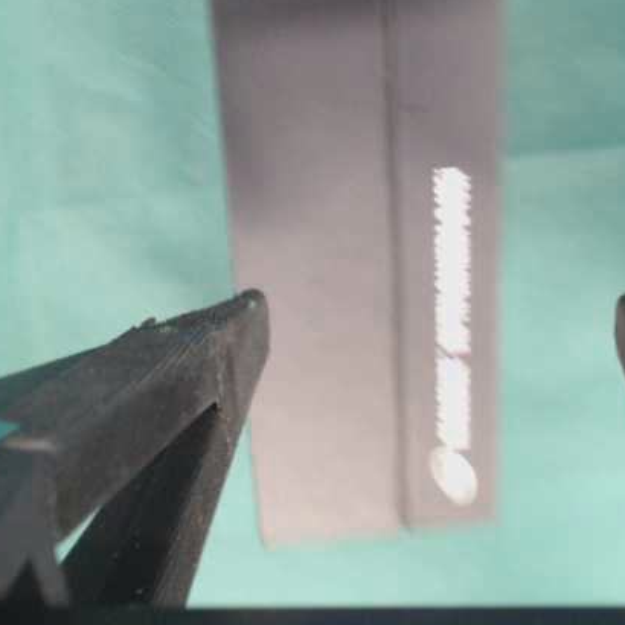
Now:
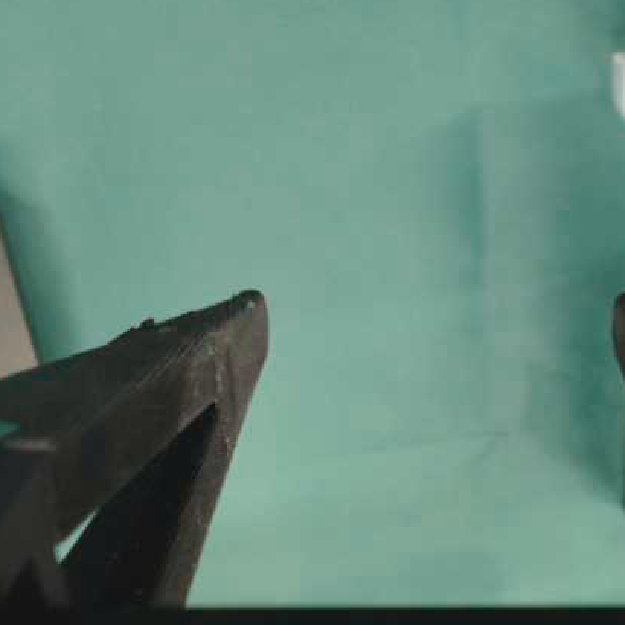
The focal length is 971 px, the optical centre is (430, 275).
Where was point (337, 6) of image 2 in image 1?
out of view
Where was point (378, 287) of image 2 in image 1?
out of view
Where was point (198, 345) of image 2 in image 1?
on the gripper
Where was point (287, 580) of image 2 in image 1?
out of view
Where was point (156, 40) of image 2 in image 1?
out of view
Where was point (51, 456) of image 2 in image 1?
on the gripper
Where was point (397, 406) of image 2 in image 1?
out of view
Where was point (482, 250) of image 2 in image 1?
out of view
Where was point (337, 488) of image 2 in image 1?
out of view
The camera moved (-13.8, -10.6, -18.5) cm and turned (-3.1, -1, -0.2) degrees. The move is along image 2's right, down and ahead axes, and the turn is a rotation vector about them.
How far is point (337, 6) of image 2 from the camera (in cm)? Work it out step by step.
Match in image 1: out of view, so can't triangulate
Depth ≈ 35.4 cm
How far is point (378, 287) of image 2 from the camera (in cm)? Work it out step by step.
Match in image 1: out of view, so can't triangulate
Depth ≈ 40.5 cm
